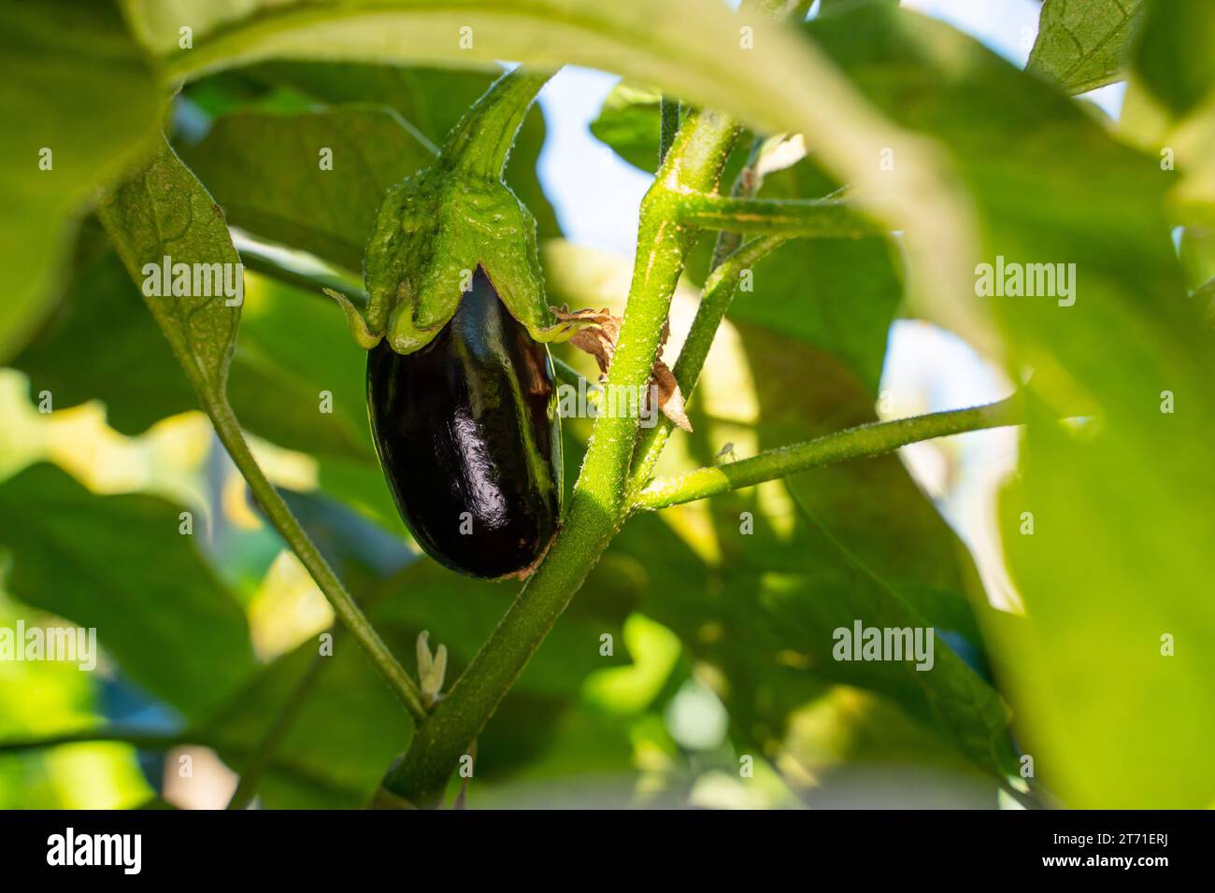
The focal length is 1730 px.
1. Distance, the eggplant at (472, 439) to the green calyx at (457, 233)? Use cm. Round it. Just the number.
6
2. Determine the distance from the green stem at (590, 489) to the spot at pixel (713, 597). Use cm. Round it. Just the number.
25
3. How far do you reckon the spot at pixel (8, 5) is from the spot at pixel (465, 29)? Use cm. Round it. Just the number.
10
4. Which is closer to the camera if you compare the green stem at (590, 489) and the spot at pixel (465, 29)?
spot at pixel (465, 29)
